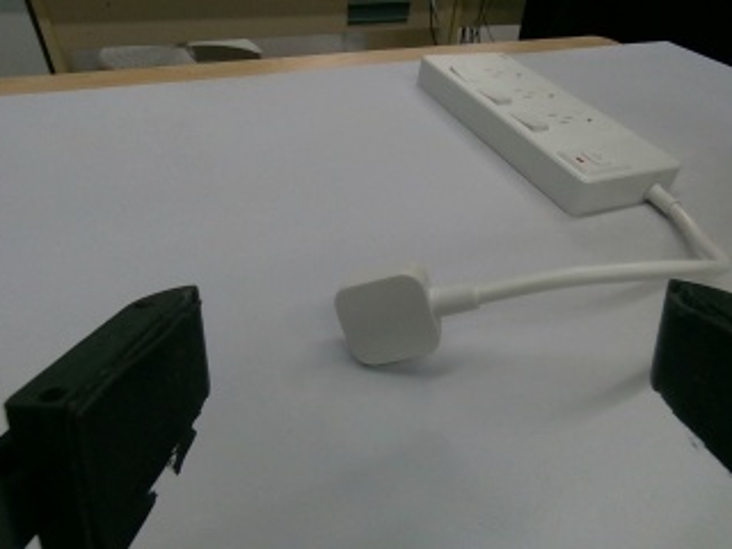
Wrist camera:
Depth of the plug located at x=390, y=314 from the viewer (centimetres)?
18.8
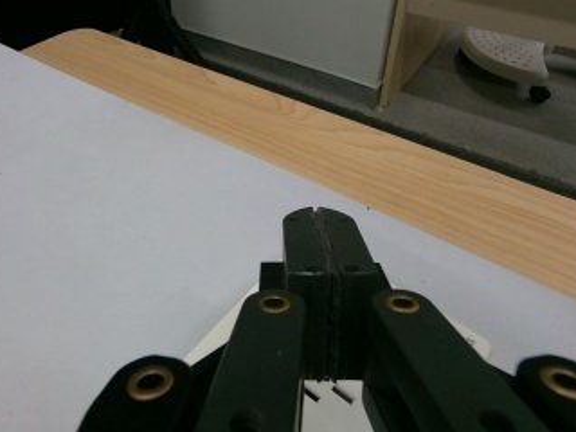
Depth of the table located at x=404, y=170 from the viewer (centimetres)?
27.0
